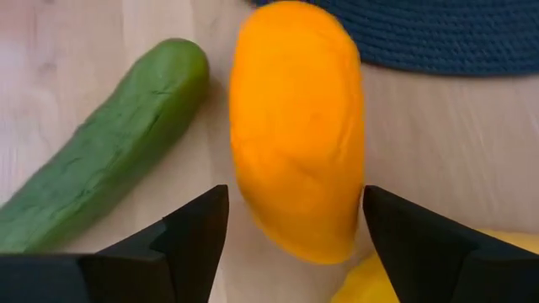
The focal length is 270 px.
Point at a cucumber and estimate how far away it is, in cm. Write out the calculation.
Location: (116, 146)
Endpoints: (77, 129), (135, 183)
Span in pixels = √((135 - 77)² + (183 - 129)²) = 79 px
Physical span ≈ 3.5 cm
Distance from the camera = focal length × physical span / span in pixels = 270 × 3.5 / 79 = 12.0 cm
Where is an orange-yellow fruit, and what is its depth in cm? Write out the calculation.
Location: (296, 95)
Endpoints: (231, 132), (363, 132)
Span in pixels = 363 - 231 = 132 px
Physical span ≈ 4.5 cm
Distance from the camera = focal length × physical span / span in pixels = 270 × 4.5 / 132 = 9.2 cm
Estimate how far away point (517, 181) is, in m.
0.13
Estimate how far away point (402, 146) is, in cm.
13.7
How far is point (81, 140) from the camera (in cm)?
12.2
